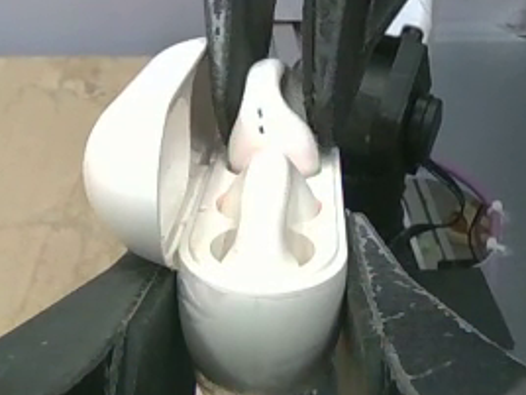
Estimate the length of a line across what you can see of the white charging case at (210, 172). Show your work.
Actual span ≈ 5.1 cm
Edge pixels: (144, 69), (327, 353)
Span in pixels = sqrt((327 - 144)^2 + (353 - 69)^2) = 338 px
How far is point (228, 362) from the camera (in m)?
0.10
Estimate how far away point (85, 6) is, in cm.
71.8
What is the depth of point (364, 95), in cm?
42.3
